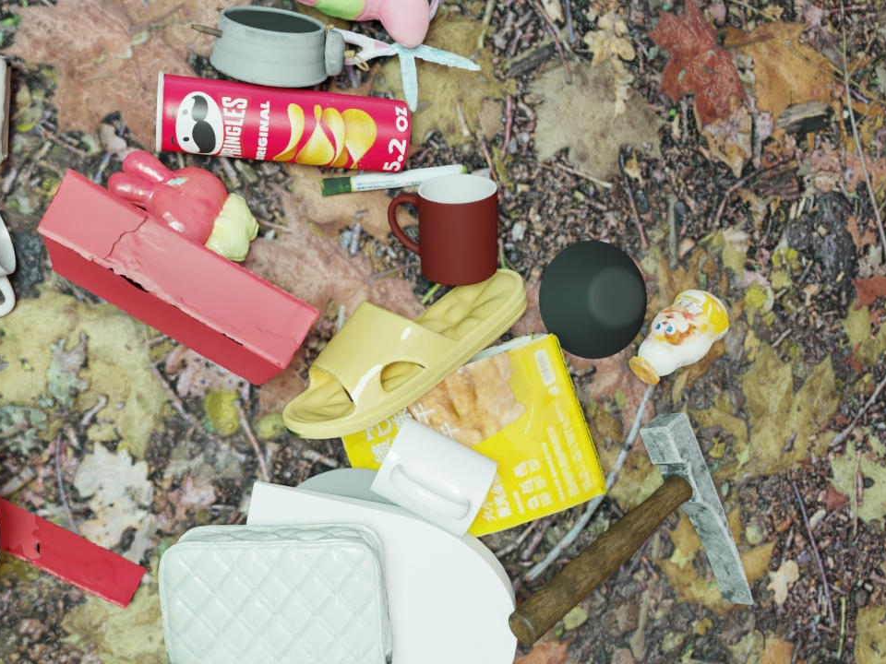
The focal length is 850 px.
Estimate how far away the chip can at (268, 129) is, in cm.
76.6
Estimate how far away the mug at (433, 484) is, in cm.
73.3
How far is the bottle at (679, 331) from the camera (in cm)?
87.2
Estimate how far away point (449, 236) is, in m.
0.76
